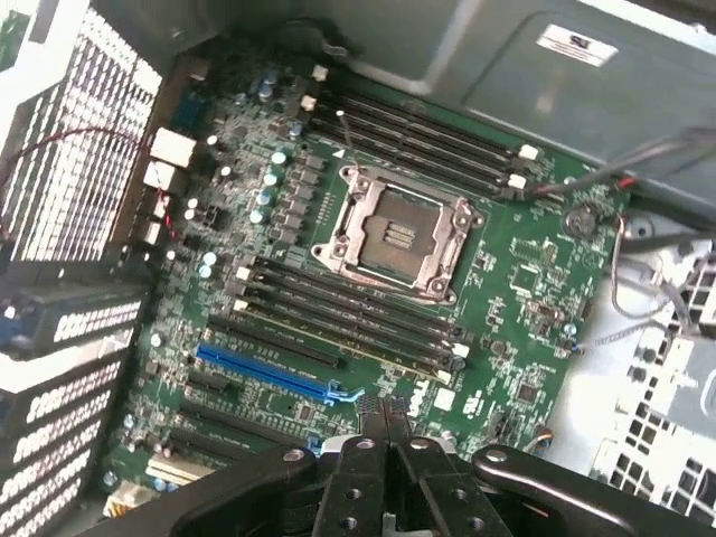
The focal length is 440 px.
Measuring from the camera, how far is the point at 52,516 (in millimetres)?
260

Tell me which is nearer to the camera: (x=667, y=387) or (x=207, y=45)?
(x=667, y=387)

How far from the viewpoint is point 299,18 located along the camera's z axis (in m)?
0.25

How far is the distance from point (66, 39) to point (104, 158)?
7.8 centimetres

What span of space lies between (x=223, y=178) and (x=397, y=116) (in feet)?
0.41

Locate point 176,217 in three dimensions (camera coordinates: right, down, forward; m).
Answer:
(-0.120, -0.038, 0.292)

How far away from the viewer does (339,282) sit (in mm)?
297

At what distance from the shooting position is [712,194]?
0.29 m

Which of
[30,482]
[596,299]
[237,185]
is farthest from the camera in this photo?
[596,299]

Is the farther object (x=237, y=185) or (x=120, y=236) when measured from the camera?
(x=237, y=185)

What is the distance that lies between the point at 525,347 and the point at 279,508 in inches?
9.83

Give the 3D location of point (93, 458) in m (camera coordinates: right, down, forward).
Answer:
(-0.176, 0.123, 0.292)

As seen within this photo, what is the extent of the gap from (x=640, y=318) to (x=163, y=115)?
13.10 inches

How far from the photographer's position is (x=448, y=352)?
299 millimetres

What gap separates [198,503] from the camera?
0.264ft

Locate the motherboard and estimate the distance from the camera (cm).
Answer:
[369,280], 29.7 cm

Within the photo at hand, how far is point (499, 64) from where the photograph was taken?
226mm

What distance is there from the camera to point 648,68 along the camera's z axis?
188 millimetres
